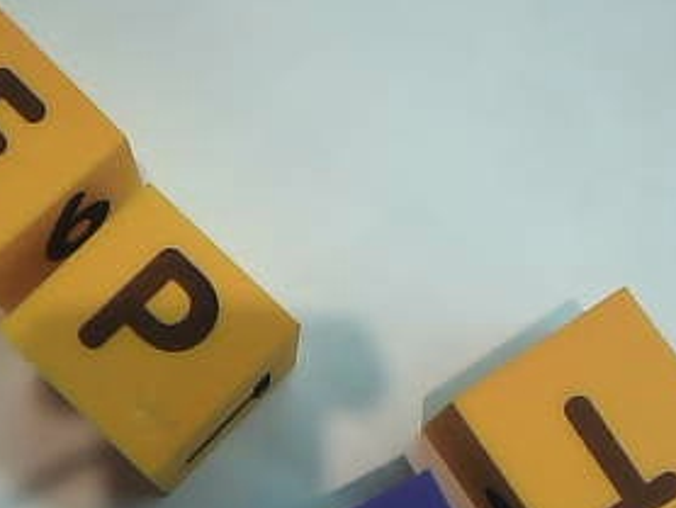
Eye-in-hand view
(1) Give me the depth of the surface at (589, 32). Report lengths in cm.
Solution: approximately 33.5 cm
(2) Tell me the distance between the surface at (424, 98) and the surface at (220, 263). Report lengths in cm.
Solution: approximately 9.8 cm
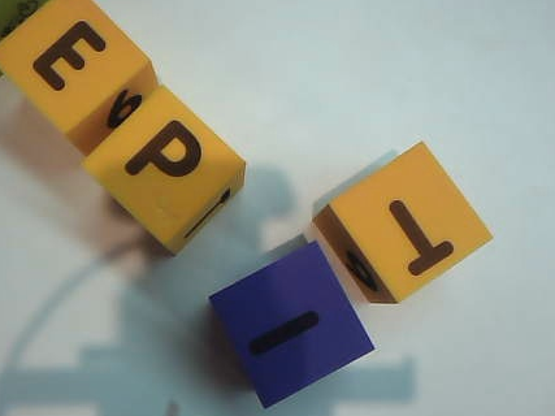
(3) Give me the depth of the surface at (543, 30). Report lengths in cm.
Solution: approximately 32.5 cm
(4) Tell me the distance between the surface at (27, 265) and the surface at (432, 40). Report lengths in cm.
Solution: approximately 23.7 cm
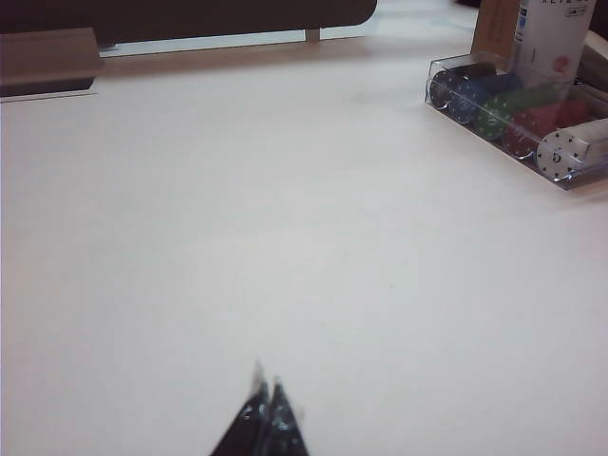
(5) Give me the depth of the surface at (347, 223). Report lengths in cm.
Solution: approximately 33.3 cm
(6) Tell me the distance between the surface at (19, 129) and the surface at (340, 173). Report lengths in cm.
Solution: approximately 36.5 cm
